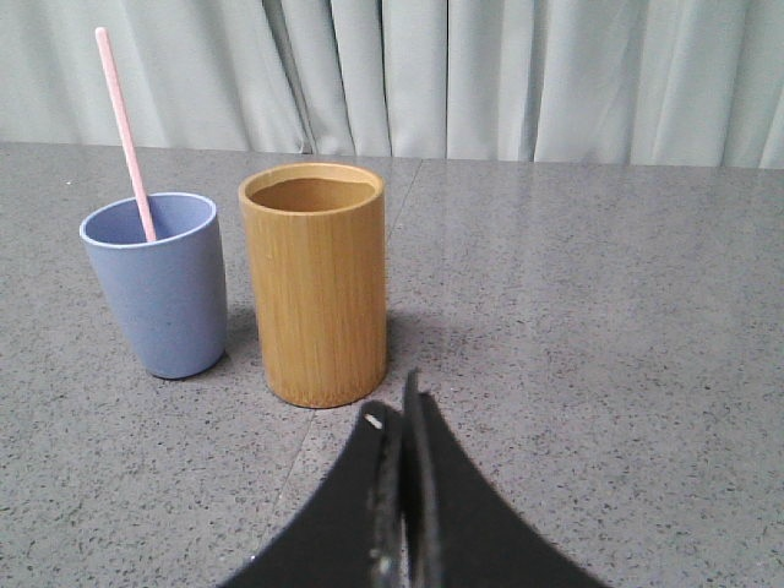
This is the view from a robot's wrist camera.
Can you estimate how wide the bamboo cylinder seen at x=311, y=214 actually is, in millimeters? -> approx. 76 millimeters
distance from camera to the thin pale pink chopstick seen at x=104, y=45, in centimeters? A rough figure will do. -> approx. 36 centimeters
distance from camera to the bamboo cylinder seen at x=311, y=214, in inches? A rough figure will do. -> approx. 12 inches
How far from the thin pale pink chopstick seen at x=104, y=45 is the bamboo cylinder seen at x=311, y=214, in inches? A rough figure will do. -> approx. 7 inches
